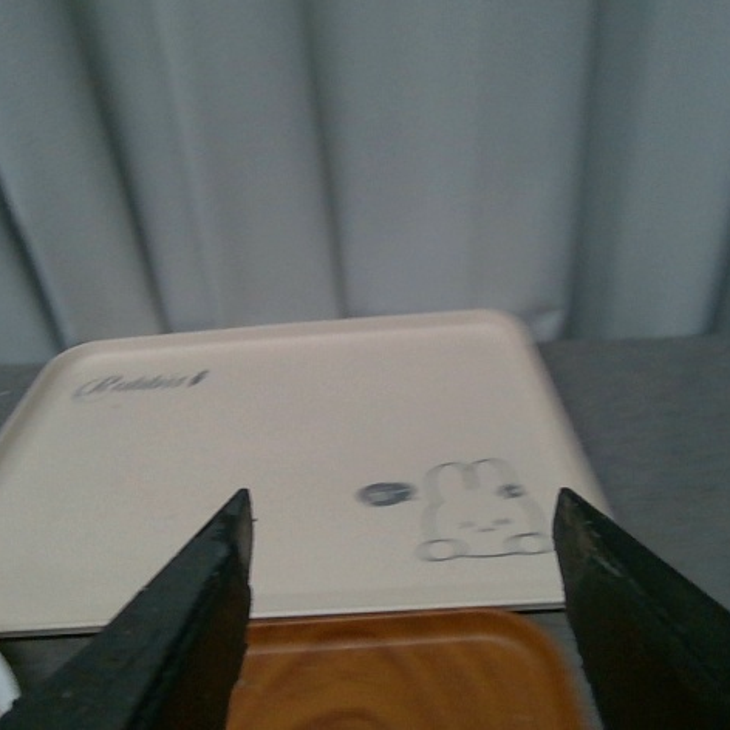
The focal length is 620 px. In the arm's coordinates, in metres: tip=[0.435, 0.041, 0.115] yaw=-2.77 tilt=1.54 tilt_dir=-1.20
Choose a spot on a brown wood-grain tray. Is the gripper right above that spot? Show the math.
Brown wood-grain tray: pixel (477, 668)
Where the gripper would land: below the image
Gap right in the image ≈ 0.015 m
Gap up in the image ≈ 0.086 m
Image right, in the arm's axes = (cos(yaw), sin(yaw)) = (cos(-2.77), sin(-2.77)) = (-0.932, -0.363)
Image up, in the arm's axes = (-sin(yaw), cos(yaw)) = (0.363, -0.932)
Move = gap right * image right + gap up * image up = 0.015 * (-0.932, -0.363) + 0.086 * (0.363, -0.932) = (0.017, -0.086) m
Target = tip + move = (0.435, 0.041) + (0.017, -0.086) = (0.452, -0.045) m
Length of the move = sqrt(0.017^2 + (-0.086)^2) = 0.088 m
Lined up (within 0.02 m)? 0.088 >= 0.02, so no
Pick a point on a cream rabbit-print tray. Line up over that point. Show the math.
Cream rabbit-print tray: pixel (405, 452)
Where the gripper would land: below the image
Gap right in the image ≈ -0.003 m
Gap up in the image ≈ 0.234 m
Image right, in the arm's axes = (cos(yaw), sin(yaw)) = (cos(-2.77), sin(-2.77)) = (-0.932, -0.363)
Image up, in the arm's axes = (-sin(yaw), cos(yaw)) = (0.363, -0.932)
Move = gap right * image right + gap up * image up = -0.003 * (-0.932, -0.363) + 0.234 * (0.363, -0.932) = (0.088, -0.217) m
Target = tip + move = (0.435, 0.041) + (0.088, -0.217) = (0.523, -0.176) m
Length of the move = sqrt(0.088^2 + (-0.217)^2) = 0.234 m
Lined up before the move (within 0.02 m)? 0.234 >= 0.02, so no
